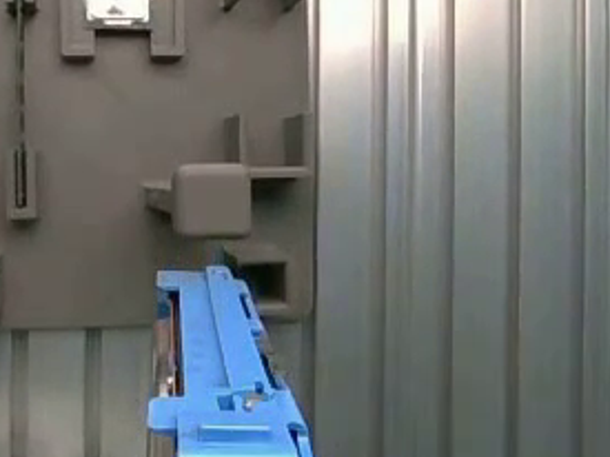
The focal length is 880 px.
[request] distance the disk @ (225, 442) and the grey fixture plate @ (116, 120)
Measure in millimeters. Answer in a sentence.
[reply] In the real scene, the disk @ (225, 442) and the grey fixture plate @ (116, 120) are separated by 353 mm, point to point.
[request] distance the point at (76, 205) and the point at (107, 61)
Measure in millimeters. Answer in a sentence.
[reply] In the real scene, the point at (76, 205) and the point at (107, 61) are separated by 79 mm, point to point.
[request] distance the point at (209, 41) and the point at (356, 222)
Measure in millimeters. Answer in a sentence.
[reply] In the real scene, the point at (209, 41) and the point at (356, 222) are separated by 131 mm, point to point.
[request] distance the point at (500, 296) and the point at (495, 214)
Measure in millimeters. Answer in a sentence.
[reply] In the real scene, the point at (500, 296) and the point at (495, 214) are separated by 47 mm, point to point.
[request] Check if the disk @ (225, 442) is closer to camera than the grey fixture plate @ (116, 120). Reply YES or NO.
[reply] YES
